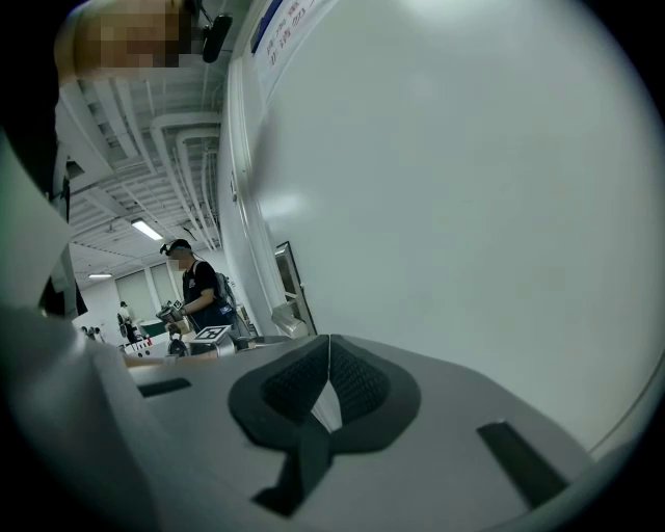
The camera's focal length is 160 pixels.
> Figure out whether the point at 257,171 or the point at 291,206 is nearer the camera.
The point at 291,206, by the look of it.
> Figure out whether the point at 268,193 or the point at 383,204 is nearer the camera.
The point at 383,204, by the look of it.
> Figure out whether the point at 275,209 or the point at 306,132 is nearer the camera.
The point at 306,132, by the look of it.
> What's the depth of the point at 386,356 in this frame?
Around 7.2 cm.
